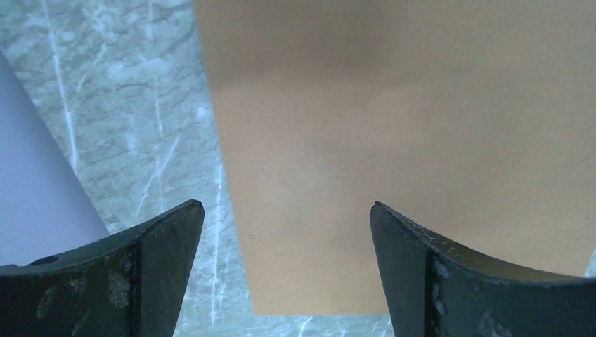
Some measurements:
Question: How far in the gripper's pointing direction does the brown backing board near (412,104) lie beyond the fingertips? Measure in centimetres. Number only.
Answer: 9.5

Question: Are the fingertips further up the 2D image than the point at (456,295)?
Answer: yes

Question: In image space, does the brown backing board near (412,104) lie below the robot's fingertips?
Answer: no

